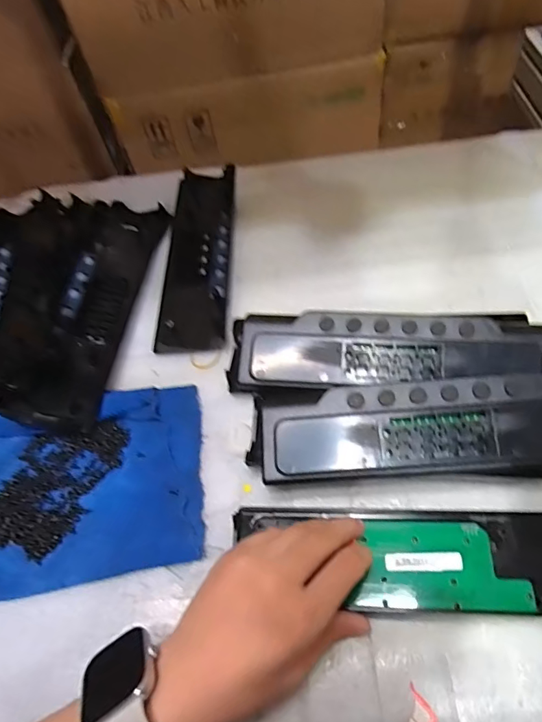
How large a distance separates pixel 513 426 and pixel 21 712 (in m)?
0.366

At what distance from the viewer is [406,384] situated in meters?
0.333

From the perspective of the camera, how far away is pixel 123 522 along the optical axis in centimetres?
34.6

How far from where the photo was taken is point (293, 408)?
33.6 cm

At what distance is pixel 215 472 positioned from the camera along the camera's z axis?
0.363 metres

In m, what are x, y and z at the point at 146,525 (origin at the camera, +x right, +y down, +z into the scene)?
(-0.090, 0.120, 0.342)

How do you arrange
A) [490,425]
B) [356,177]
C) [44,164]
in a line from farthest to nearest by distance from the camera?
[44,164] > [356,177] > [490,425]

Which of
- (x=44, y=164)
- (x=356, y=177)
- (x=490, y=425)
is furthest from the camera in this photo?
(x=44, y=164)

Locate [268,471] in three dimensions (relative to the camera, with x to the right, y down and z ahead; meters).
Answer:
(-0.001, 0.077, 0.324)

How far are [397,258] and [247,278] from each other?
148mm

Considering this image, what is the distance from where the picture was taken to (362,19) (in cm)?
89.9

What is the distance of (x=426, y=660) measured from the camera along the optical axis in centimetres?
27.4

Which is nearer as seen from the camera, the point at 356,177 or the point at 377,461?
the point at 377,461

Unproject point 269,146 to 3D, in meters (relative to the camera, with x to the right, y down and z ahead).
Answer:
(0.000, -0.455, 1.047)

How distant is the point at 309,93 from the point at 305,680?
3.236 feet

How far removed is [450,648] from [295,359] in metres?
0.225

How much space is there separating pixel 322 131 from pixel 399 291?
2.317ft

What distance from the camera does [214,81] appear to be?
955 millimetres

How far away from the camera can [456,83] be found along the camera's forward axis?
1018 mm

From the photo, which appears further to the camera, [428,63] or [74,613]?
[428,63]

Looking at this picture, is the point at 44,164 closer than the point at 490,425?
No

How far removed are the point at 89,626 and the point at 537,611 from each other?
0.289 meters

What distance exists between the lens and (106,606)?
31.7 cm
